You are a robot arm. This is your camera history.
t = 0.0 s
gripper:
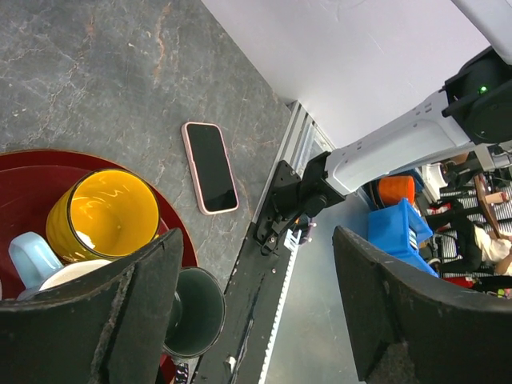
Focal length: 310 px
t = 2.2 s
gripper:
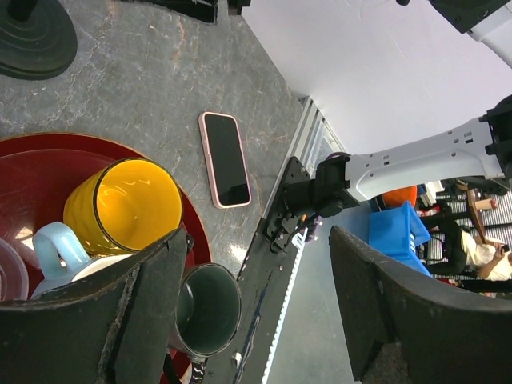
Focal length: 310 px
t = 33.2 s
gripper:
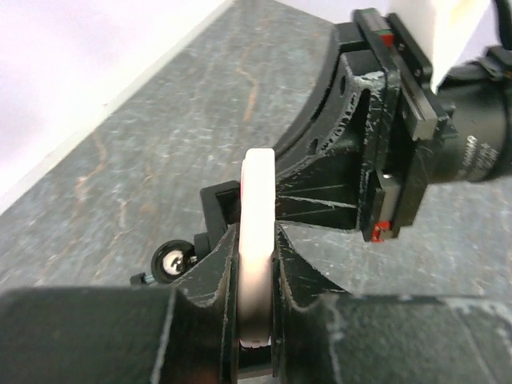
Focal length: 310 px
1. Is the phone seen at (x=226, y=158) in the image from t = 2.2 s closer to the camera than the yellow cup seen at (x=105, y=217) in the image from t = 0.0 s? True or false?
false
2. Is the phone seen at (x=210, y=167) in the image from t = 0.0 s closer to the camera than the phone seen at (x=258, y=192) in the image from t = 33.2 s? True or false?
false
